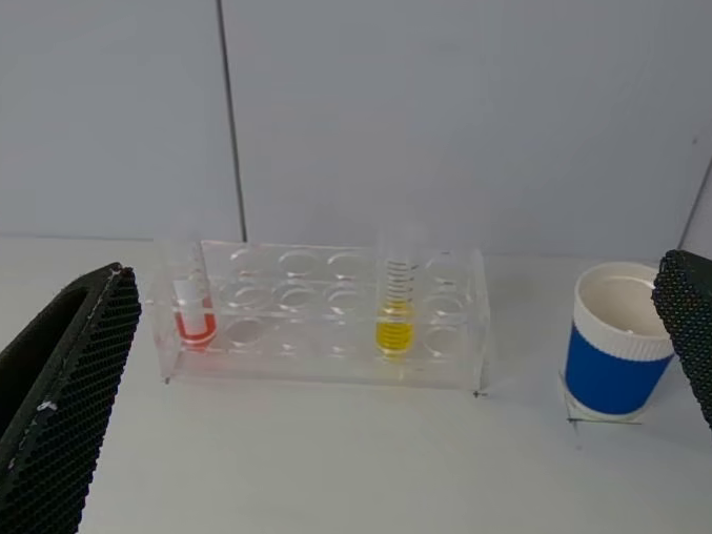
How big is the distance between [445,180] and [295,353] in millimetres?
207

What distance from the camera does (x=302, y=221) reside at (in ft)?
2.069

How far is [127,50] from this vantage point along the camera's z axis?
541 mm

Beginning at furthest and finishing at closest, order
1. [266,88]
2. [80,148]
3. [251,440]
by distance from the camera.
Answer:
[80,148] → [266,88] → [251,440]

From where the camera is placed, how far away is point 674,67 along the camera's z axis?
531mm

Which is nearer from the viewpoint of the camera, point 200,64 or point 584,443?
point 584,443

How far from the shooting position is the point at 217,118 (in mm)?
573

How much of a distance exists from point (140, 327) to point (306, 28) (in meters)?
0.268

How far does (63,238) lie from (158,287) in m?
0.221

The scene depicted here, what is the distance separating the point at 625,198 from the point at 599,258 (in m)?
0.065

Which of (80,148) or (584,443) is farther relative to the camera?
(80,148)

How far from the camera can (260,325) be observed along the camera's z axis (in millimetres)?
513

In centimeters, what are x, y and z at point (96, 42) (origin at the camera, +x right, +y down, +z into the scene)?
(-20.2, -17.4, 53.8)

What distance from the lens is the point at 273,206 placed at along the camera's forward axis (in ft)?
2.042

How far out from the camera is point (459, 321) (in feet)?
1.609

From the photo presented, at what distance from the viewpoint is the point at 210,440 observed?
0.462 m

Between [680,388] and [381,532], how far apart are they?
0.838 ft

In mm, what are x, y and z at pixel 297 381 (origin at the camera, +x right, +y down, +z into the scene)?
(-44, 85, 507)

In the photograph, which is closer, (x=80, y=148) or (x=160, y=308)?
(x=160, y=308)

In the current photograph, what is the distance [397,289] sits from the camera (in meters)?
0.456

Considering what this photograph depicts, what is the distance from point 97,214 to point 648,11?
489 millimetres

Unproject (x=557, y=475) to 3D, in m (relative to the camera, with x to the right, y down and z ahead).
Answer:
(0.132, 0.137, 0.443)

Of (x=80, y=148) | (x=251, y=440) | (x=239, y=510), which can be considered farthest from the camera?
(x=80, y=148)
